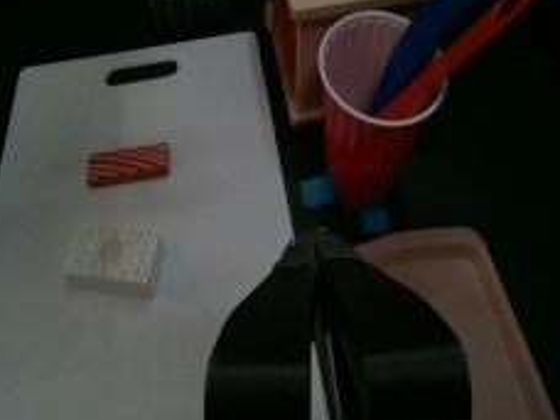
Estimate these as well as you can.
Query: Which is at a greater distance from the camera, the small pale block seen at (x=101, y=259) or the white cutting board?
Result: small pale block
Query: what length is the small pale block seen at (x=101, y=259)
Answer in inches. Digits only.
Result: 3
